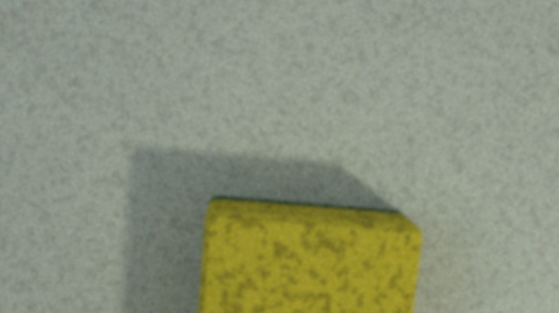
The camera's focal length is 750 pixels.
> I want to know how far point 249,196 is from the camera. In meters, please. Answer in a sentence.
The photo places point 249,196 at a depth of 0.266m.
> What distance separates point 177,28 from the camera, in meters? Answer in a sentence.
From where the picture was taken, point 177,28 is about 0.258m away.
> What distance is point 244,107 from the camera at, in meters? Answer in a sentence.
The photo places point 244,107 at a depth of 0.262m.
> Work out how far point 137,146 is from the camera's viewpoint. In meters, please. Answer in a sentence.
Point 137,146 is at a depth of 0.261m.
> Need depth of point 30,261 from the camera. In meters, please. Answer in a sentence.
Looking through the camera, point 30,261 is about 0.264m away.
